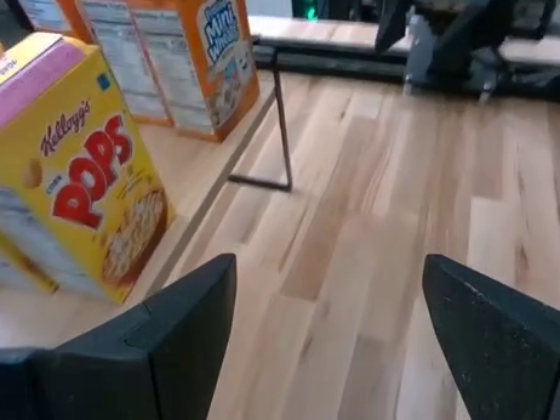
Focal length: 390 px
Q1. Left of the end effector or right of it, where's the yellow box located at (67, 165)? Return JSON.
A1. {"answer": "left"}

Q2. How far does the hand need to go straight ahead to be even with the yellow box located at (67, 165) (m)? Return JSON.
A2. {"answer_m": 0.073}

